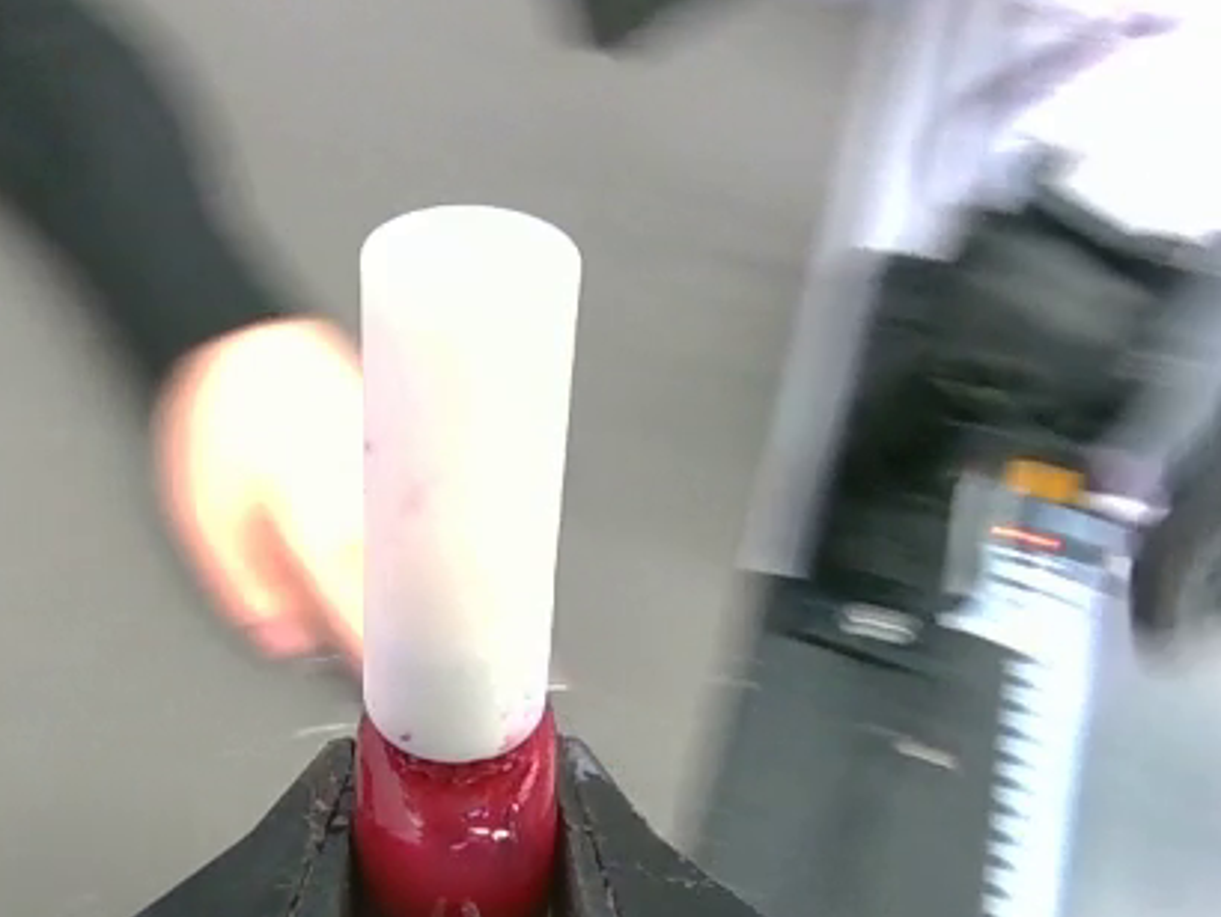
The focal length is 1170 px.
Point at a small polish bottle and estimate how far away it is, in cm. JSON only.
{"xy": [472, 287], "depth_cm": 7.3}
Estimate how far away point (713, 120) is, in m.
0.554
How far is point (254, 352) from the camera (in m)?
0.411
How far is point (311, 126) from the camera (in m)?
0.515
